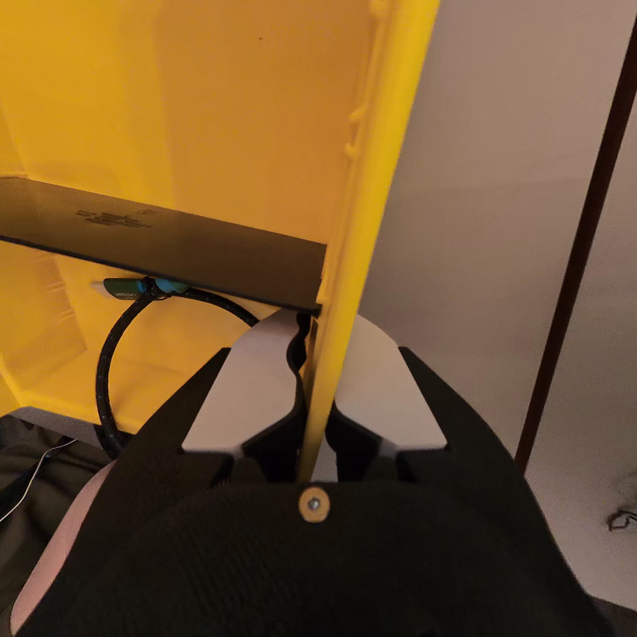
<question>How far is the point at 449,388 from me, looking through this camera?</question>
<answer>3.1 inches.</answer>
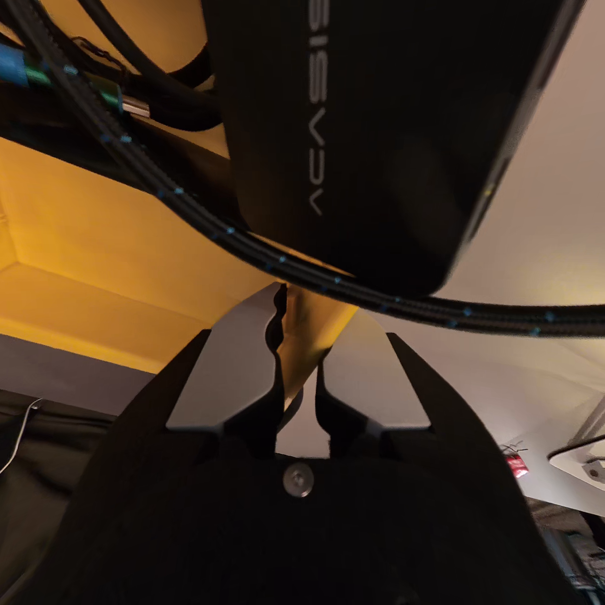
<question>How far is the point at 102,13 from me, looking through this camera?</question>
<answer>3.3 inches.</answer>
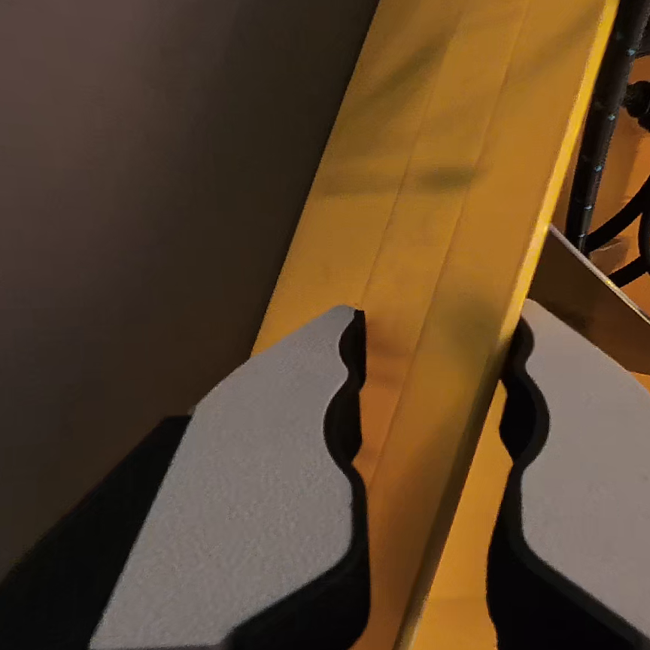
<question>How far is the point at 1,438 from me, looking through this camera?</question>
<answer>6.3 inches.</answer>
